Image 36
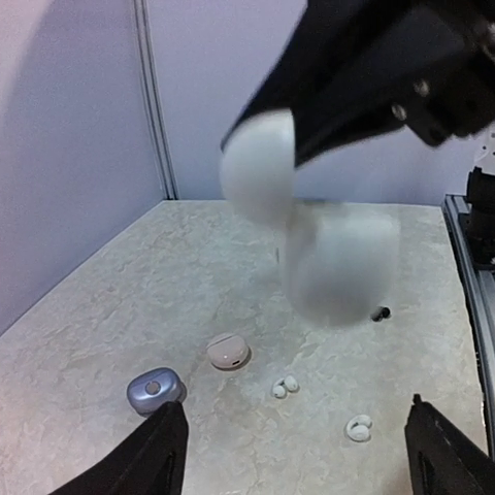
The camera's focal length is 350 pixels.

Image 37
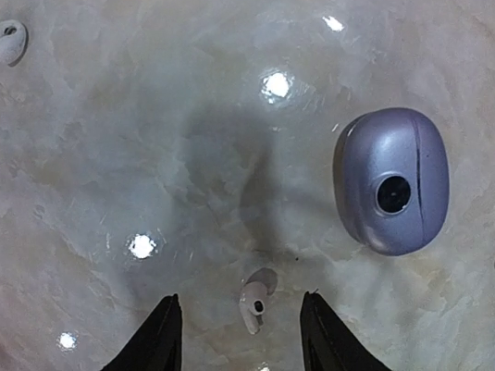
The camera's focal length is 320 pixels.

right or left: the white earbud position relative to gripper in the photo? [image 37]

left

